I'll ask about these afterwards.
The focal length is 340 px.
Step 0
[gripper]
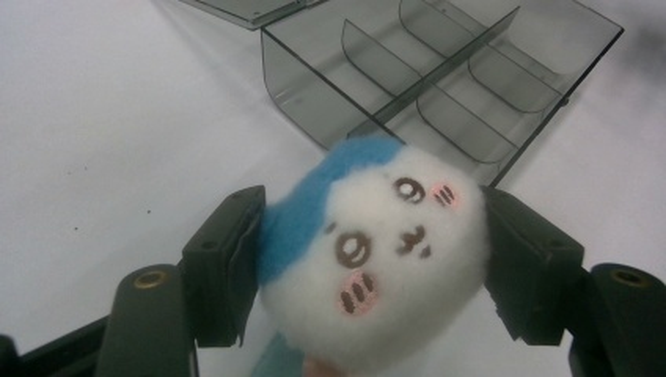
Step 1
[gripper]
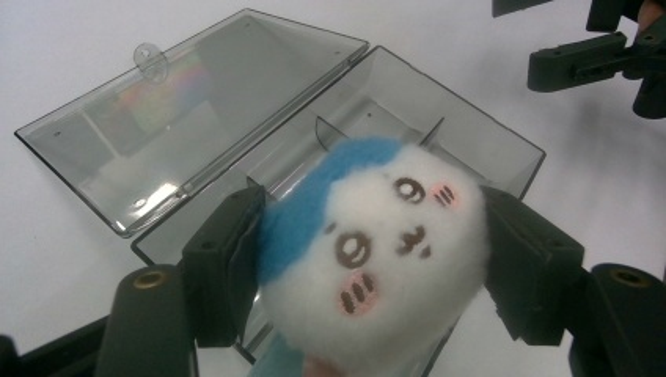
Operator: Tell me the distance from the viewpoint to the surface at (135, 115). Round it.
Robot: 0.22 metres
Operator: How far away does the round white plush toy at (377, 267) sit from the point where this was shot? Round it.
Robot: 0.07 metres
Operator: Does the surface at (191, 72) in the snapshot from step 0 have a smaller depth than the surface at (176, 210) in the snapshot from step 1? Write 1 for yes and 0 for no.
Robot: 0
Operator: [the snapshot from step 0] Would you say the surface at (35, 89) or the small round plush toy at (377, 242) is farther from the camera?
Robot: the surface at (35, 89)
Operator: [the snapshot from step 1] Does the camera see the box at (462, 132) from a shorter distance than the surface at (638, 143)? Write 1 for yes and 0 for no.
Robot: 1
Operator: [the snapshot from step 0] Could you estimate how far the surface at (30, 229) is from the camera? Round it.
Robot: 0.14 metres
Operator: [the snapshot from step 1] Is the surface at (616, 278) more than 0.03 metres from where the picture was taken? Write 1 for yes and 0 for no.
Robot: 1
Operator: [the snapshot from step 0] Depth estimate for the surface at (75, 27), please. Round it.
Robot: 0.20 metres
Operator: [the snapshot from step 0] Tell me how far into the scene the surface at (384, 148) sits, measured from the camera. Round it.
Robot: 0.08 metres
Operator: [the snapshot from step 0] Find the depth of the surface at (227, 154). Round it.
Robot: 0.17 metres
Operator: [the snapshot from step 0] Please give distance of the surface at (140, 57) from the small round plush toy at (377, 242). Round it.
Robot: 0.19 metres
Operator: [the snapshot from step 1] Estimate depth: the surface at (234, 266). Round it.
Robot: 0.07 metres
